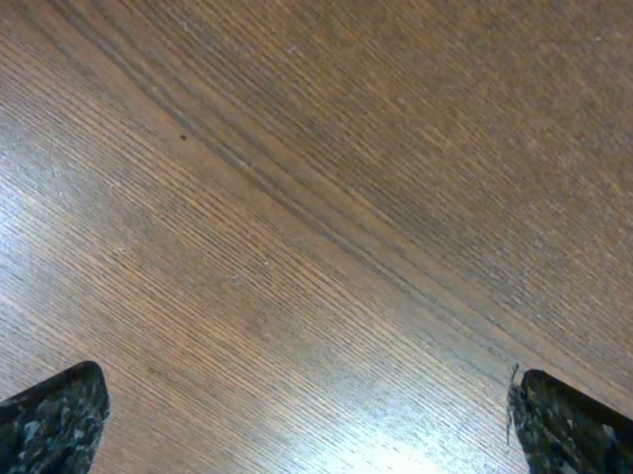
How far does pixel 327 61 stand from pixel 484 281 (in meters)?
0.110

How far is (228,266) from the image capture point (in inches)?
7.08

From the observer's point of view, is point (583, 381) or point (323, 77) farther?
point (583, 381)

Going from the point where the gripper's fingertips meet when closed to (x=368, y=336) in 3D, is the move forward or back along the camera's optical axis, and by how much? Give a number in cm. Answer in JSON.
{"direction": "forward", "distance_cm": 9.3}

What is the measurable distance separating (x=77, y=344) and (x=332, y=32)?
0.169 meters

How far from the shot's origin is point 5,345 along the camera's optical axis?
0.189 m

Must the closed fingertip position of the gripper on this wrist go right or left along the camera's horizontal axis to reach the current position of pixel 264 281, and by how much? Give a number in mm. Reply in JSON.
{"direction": "left", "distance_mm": 22}

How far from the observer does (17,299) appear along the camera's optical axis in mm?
183

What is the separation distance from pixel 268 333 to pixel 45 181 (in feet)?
0.361

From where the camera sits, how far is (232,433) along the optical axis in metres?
0.200

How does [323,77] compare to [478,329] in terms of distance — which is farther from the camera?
[478,329]

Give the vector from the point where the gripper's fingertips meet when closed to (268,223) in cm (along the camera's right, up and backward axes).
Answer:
(-1.9, 4.0, -8.0)

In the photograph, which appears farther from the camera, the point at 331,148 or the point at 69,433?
the point at 331,148

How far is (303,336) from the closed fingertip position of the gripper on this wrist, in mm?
93

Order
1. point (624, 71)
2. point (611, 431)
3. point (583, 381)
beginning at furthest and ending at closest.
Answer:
point (583, 381), point (624, 71), point (611, 431)

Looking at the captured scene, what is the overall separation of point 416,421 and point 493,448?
0.135 ft

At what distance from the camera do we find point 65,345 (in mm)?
189

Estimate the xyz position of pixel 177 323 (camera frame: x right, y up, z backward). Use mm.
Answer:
(-60, -38, -186)

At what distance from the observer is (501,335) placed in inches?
7.38

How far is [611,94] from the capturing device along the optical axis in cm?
16.3

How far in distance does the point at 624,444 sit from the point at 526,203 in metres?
0.123

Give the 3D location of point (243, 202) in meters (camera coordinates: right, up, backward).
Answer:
(-0.029, 0.014, -0.173)

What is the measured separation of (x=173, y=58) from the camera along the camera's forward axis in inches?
6.29

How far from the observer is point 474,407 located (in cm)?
19.7

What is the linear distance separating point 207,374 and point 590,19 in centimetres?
21.0

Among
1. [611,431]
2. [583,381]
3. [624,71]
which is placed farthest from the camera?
[583,381]

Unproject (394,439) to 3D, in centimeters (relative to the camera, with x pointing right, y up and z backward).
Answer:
(3.7, -9.6, -20.1)
